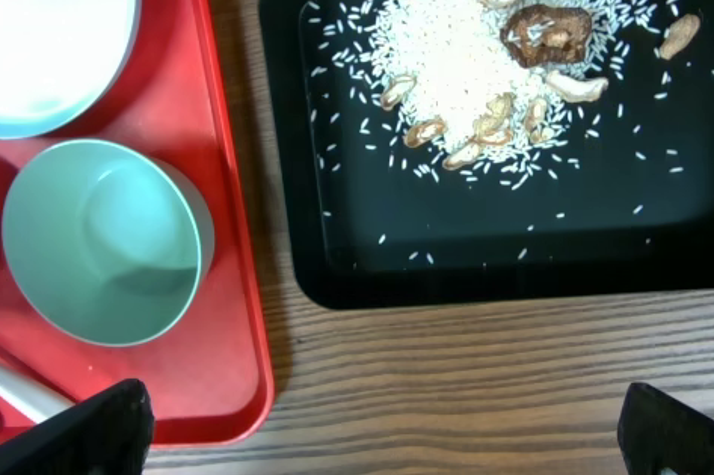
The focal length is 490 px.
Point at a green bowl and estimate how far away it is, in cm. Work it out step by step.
Location: (109, 232)
Edge pixels: (65, 331), (140, 155)
Apparent size = sqrt((140 - 65)**2 + (331 - 155)**2) = 191 px
True size ~ 11.3 cm
Depth = focal length * true size / apparent size = 490 * 11.3 / 191 = 29.0 cm
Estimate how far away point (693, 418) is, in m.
0.075
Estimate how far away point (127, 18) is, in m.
0.270
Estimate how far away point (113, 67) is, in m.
0.280
